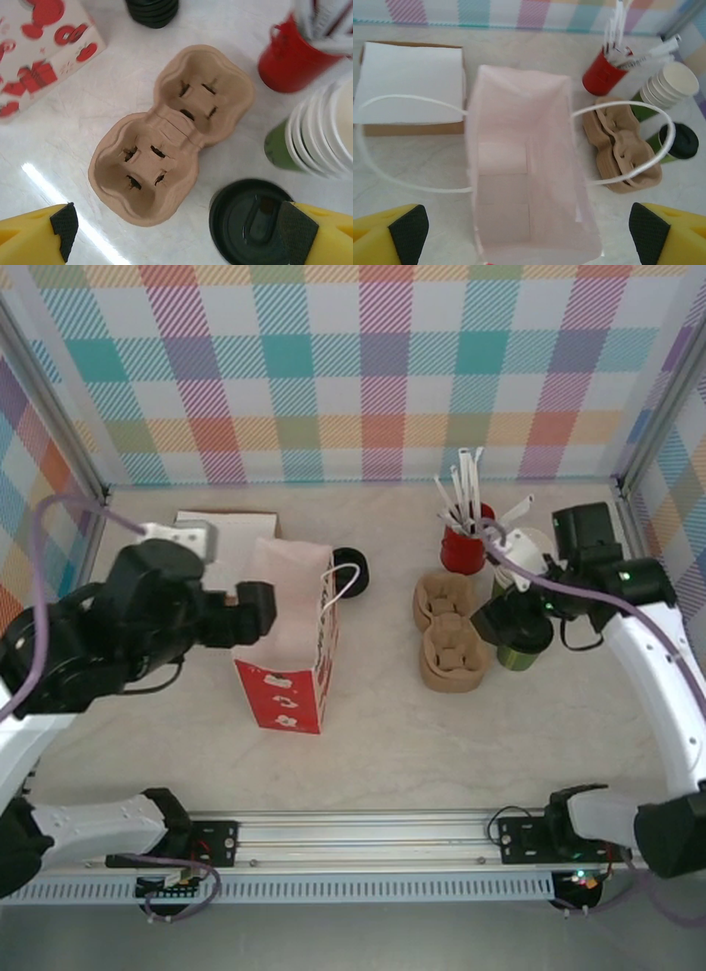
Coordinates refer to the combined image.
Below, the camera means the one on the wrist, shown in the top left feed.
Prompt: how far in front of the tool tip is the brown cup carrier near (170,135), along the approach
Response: 0.141m

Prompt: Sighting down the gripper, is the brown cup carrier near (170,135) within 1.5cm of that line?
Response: no

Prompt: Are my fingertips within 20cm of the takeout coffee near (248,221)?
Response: yes

